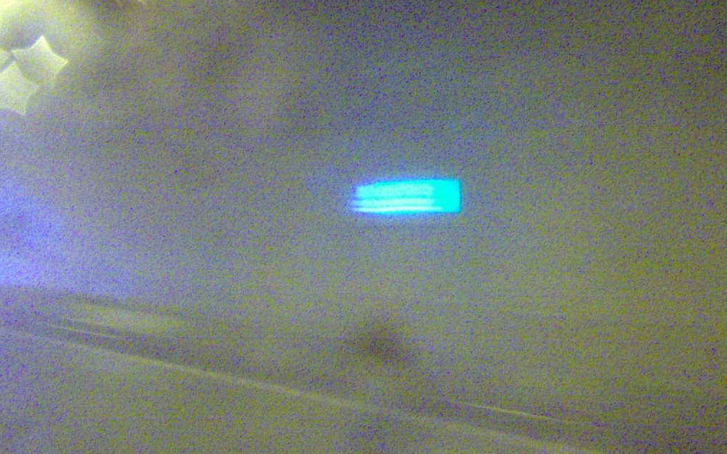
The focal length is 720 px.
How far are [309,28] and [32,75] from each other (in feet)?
17.6

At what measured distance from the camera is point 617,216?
5963mm

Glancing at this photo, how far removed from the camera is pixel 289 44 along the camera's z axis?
7.63 meters

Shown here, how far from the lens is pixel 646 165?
587 cm

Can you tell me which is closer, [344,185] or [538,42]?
[538,42]

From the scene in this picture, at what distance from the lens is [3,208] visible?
1121cm

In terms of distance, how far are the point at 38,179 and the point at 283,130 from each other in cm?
514

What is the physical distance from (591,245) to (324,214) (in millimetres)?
2662

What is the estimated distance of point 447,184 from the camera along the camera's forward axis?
6.77m

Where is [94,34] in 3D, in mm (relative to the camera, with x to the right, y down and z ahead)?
(-3662, -2554, 9314)

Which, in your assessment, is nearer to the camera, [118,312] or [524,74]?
[524,74]

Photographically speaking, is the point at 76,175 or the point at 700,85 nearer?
the point at 700,85

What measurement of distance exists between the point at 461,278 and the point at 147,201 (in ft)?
14.9

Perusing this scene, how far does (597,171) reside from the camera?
19.9ft

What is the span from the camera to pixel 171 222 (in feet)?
29.0

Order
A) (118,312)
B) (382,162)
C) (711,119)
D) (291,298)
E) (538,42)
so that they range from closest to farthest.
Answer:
(711,119) → (538,42) → (382,162) → (291,298) → (118,312)

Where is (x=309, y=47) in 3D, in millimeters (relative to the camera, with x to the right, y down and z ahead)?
(-565, -1826, 7456)

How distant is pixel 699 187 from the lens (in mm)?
5670

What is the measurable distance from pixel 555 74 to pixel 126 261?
19.3 ft

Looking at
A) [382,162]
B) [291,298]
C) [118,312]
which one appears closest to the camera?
[382,162]

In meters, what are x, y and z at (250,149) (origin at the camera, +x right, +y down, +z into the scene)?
(-1.27, -0.85, 8.01)

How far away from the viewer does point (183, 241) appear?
28.6ft

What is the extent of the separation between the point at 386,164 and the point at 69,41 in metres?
5.39
